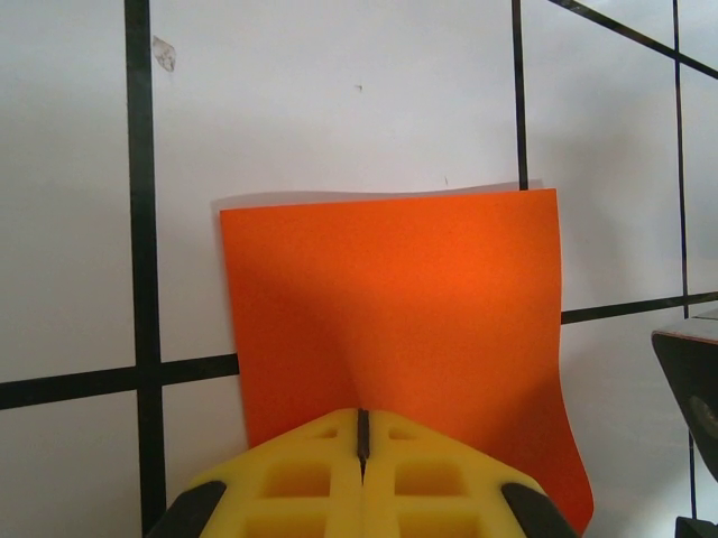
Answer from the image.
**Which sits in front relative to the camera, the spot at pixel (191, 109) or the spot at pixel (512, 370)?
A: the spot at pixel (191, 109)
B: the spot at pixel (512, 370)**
A

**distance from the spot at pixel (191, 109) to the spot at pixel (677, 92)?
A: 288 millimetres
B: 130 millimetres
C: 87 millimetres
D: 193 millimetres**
D

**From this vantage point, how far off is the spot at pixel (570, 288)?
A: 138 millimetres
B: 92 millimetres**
A

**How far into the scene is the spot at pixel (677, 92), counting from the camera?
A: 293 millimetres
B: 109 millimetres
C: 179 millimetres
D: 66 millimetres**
C

